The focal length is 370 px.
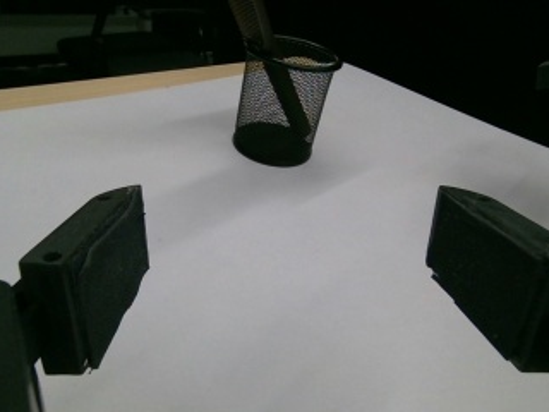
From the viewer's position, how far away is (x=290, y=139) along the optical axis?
0.35m

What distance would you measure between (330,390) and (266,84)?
0.24 metres

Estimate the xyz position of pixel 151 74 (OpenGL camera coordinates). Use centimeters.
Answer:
(-18.0, 19.3, -54.1)

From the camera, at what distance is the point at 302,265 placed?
26.3 centimetres

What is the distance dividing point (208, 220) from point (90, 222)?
0.20 meters

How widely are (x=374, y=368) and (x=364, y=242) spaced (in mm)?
107

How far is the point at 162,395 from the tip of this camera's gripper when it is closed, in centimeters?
12.5

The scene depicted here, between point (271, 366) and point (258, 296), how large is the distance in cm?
4.7

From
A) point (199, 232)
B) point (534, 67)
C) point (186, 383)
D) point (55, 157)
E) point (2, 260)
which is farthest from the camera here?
point (534, 67)

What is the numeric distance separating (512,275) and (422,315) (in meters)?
0.19

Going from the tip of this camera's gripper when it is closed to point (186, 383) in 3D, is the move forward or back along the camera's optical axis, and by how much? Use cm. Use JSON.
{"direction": "forward", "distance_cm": 7.1}

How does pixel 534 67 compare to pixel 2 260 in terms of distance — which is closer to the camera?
pixel 2 260

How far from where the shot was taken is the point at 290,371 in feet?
0.65

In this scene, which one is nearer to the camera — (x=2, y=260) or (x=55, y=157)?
(x=2, y=260)

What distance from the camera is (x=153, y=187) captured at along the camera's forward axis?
0.978ft

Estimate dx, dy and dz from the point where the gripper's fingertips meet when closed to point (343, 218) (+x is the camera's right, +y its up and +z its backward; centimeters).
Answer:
(5.2, -0.9, -20.6)

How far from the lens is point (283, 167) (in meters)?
0.36

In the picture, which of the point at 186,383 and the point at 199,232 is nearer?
the point at 186,383

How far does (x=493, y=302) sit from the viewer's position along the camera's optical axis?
82mm

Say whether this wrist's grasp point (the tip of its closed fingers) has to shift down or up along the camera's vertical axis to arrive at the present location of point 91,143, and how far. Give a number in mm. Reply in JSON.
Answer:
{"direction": "up", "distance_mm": 59}

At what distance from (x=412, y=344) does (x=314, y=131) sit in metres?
0.21

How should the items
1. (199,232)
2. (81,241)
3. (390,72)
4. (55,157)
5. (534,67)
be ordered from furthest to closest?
1. (390,72)
2. (534,67)
3. (55,157)
4. (199,232)
5. (81,241)

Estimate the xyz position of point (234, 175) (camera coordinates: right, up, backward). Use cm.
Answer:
(-3.7, 2.7, -33.6)

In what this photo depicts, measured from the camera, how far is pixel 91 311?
2.83 inches

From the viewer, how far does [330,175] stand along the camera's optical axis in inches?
14.54

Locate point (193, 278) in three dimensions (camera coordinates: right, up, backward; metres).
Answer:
(-0.052, -0.046, -0.235)

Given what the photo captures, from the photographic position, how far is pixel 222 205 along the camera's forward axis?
0.980 feet
